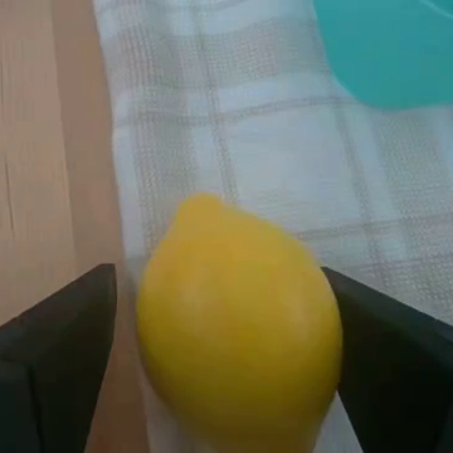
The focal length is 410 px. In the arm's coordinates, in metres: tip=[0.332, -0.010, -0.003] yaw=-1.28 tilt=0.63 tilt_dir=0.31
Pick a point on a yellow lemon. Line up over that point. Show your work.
Yellow lemon: pixel (240, 331)
Going straight down, the gripper lands at: (215, 292)
Offset right in the image ≈ 0.002 m
Offset up in the image ≈ -0.010 m
Image right, in the arm's axes = (cos(yaw), sin(yaw)) = (cos(-1.28), sin(-1.28)) = (0.287, -0.958)
Image up, in the arm's axes = (-sin(yaw), cos(yaw)) = (0.958, 0.287)
Move = offset right × image right + offset up × image up = 0.002 × (0.287, -0.958) + (-0.010) × (0.958, 0.287) = (-0.009, -0.005) m
Goal = tip + move = (0.332, -0.010) + (-0.009, -0.005) = (0.323, -0.015) m
Distance to move = √((-0.009)² + (-0.005)²) = 0.010 m
Lined up before moving (within 0.02 m)? 0.010 < 0.02, so yes
